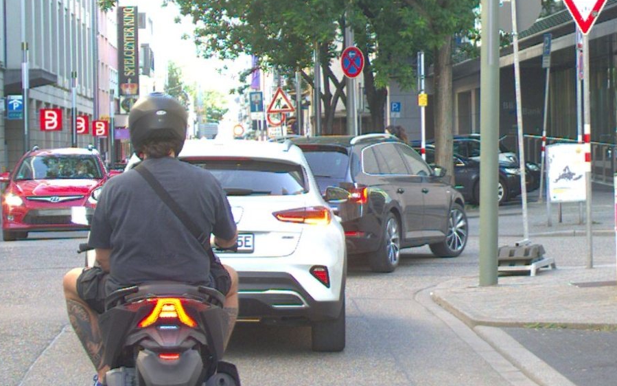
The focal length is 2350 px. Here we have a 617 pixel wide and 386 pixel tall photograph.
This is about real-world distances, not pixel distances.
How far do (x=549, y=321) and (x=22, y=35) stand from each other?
5594 cm

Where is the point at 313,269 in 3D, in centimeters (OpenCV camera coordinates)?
(4, 51, 1573)

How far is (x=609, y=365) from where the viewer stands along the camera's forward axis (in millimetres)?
15244

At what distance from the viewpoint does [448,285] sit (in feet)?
78.2

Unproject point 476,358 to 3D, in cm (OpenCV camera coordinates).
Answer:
(116, 113, 1624)

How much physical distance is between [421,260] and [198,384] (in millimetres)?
17633

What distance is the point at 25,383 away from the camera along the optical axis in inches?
578

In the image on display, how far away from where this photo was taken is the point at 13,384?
14.5m

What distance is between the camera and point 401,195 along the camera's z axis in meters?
24.9

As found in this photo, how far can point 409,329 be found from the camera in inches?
733

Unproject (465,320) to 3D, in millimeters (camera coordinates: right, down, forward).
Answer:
(1319, 1059, 19754)

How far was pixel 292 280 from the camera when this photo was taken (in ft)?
51.3

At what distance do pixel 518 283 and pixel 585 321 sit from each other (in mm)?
4509

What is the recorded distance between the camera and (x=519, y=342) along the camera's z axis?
677 inches

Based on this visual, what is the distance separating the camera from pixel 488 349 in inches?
670
